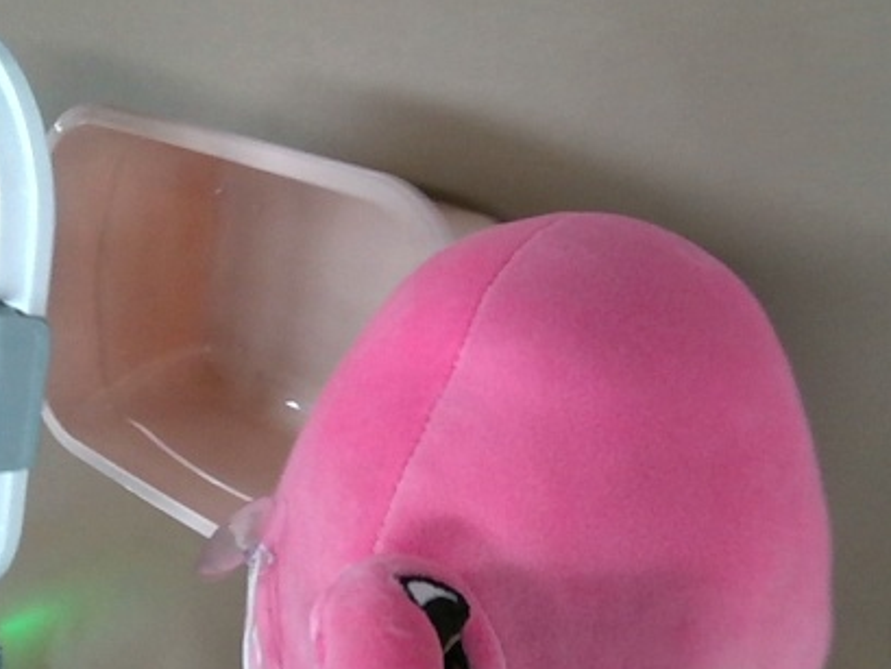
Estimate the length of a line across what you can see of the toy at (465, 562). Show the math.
Real size: about 13.7 cm
Edge pixels: (246, 650), (805, 427)
Size in pixels = sqrt((805 - 246)^2 + (650 - 427)^2) = 602 px
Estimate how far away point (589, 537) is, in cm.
16.7
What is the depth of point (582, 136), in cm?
48.9
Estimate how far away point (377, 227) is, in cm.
57.7
